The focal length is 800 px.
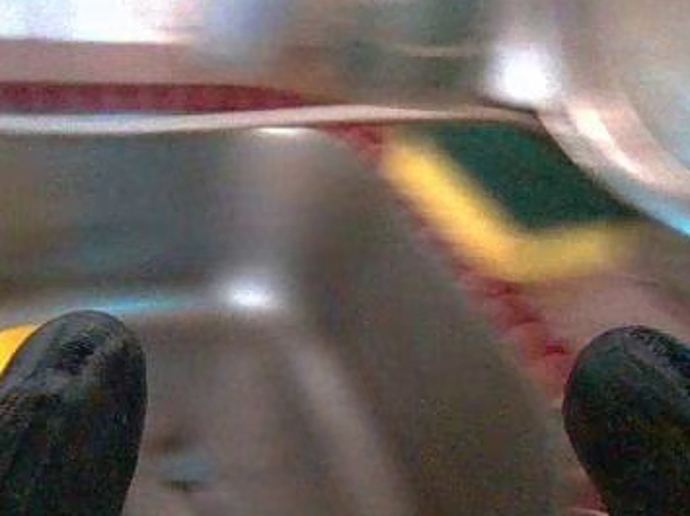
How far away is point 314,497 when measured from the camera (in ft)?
1.36

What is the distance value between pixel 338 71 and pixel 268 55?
0.152 feet

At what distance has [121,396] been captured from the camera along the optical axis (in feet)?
0.30

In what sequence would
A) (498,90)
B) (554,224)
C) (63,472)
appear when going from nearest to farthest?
(63,472) → (554,224) → (498,90)

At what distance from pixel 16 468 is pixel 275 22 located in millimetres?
420

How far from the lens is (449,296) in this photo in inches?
14.22

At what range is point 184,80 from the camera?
1.503 ft

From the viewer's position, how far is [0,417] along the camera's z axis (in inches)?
2.78

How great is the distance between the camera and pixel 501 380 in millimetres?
326

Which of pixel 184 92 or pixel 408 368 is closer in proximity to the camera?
pixel 408 368

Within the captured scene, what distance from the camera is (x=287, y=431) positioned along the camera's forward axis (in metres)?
0.45

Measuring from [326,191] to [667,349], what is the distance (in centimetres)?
36.5

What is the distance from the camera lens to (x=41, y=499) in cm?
6.6

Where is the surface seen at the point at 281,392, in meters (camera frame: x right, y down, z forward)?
(-0.038, 0.082, 0.473)

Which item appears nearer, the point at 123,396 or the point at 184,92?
the point at 123,396

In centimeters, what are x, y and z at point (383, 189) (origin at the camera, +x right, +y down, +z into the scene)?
(1.9, -3.5, 41.0)

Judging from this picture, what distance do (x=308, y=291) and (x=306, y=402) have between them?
0.224 feet

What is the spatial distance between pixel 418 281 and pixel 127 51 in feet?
0.77

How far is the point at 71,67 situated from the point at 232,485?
9.99 inches

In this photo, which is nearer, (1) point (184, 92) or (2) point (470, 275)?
(2) point (470, 275)

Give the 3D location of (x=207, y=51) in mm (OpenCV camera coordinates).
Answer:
(-80, -119, 458)

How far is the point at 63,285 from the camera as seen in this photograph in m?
0.47

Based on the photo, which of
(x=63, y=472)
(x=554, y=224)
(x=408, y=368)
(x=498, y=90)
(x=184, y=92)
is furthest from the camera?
(x=498, y=90)
